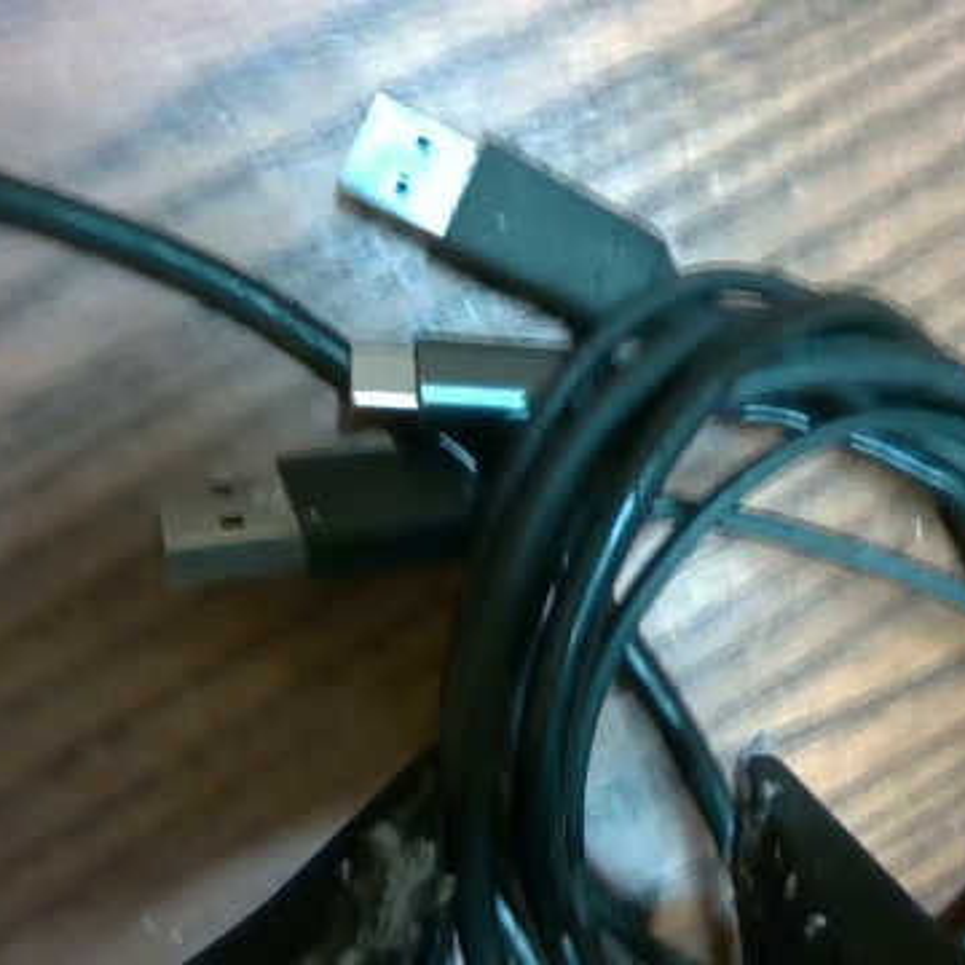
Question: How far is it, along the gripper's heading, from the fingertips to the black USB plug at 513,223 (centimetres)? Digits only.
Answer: 3.8

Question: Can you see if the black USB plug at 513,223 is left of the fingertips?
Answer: yes

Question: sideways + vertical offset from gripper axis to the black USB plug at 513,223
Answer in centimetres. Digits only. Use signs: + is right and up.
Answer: [-1.1, 5.4]

